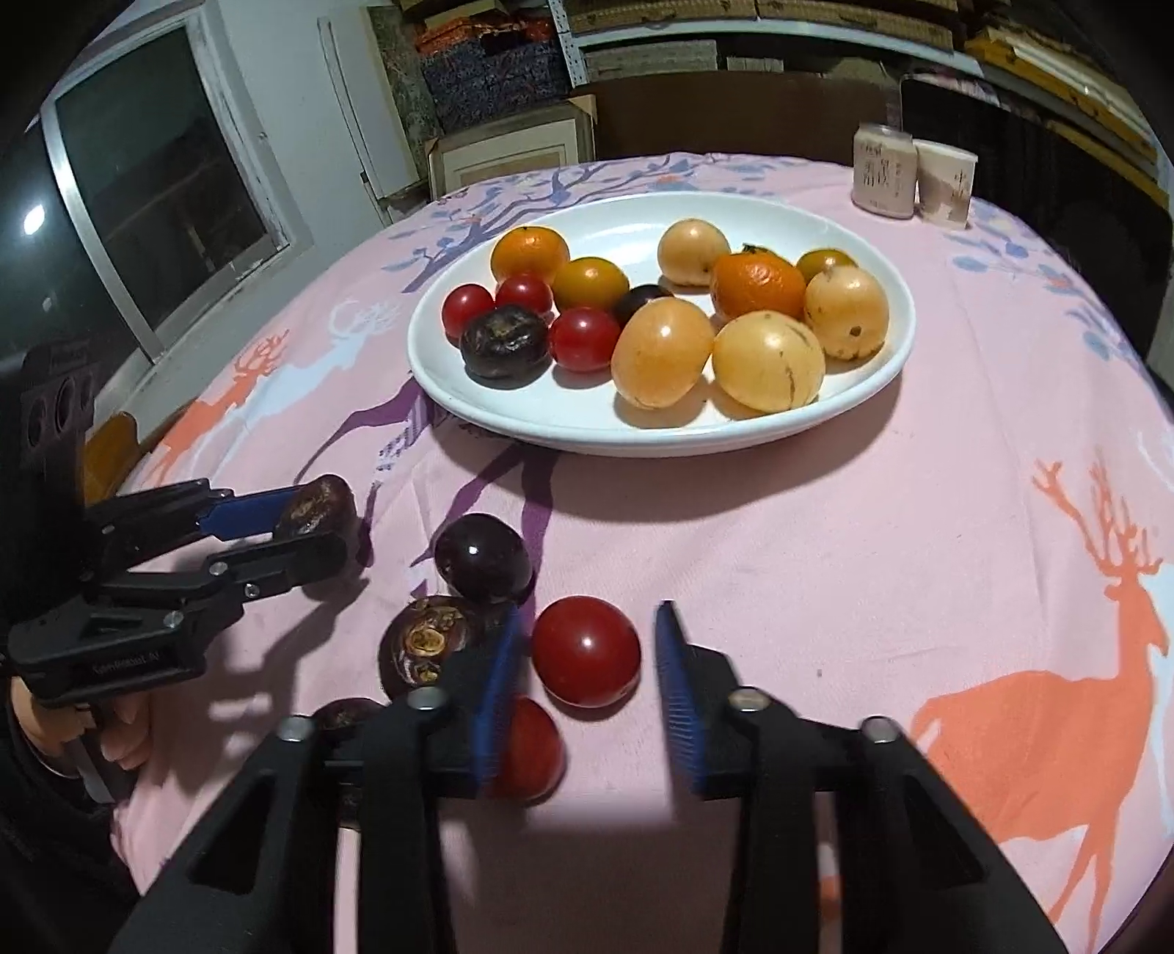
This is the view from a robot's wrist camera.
| the tomato at (585,647) physical width (centimetres) | 2.8 |
| measured depth of the fruit plate at (569,412) (centimetres) | 18.4 |
| distance the fruit plate at (569,412) to the tomato at (585,647) (centimetres) | 10.6 |
